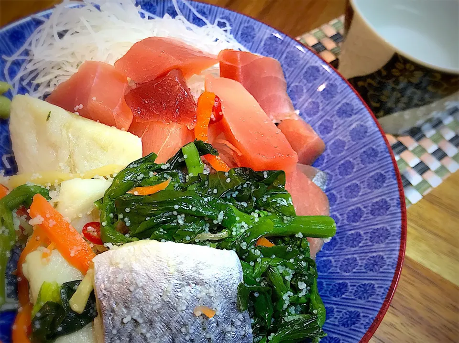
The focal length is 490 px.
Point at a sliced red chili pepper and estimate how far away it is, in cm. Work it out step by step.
Pixel: (216, 111)
Edge pixels: (215, 122), (218, 97)
Size in pixels = sqrt((218 - 215)**2 + (122 - 97)**2) = 25 px
True size ~ 1.2 cm
Depth = focal length * true size / size in pixels = 490 * 1.2 / 25 = 23.5 cm
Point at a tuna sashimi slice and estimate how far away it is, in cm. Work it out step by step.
Pixel: (162, 58)
Edge pixels: (114, 62), (216, 57)
Size in pixels = sqrt((216 - 114)**2 + (62 - 57)**2) = 102 px
True size ~ 4.7 cm
Depth = focal length * true size / size in pixels = 490 * 4.7 / 102 = 22.6 cm
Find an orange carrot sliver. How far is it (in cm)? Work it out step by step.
Pixel: (204, 128)
Edge pixels: (201, 94), (217, 171)
Size in pixels = sqrt((217 - 201)**2 + (171 - 94)**2) = 79 px
True size ~ 3.5 cm
Depth = focal length * true size / size in pixels = 490 * 3.5 / 79 = 21.7 cm
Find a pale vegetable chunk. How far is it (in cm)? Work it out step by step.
Pixel: (65, 140)
Edge pixels: (9, 127), (141, 155)
Size in pixels = sqrt((141 - 9)**2 + (155 - 127)**2) = 135 px
True size ~ 5.7 cm
Depth = focal length * true size / size in pixels = 490 * 5.7 / 135 = 20.7 cm
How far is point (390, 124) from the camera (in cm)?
26.5
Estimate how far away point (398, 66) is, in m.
0.22
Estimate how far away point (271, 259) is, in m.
0.19
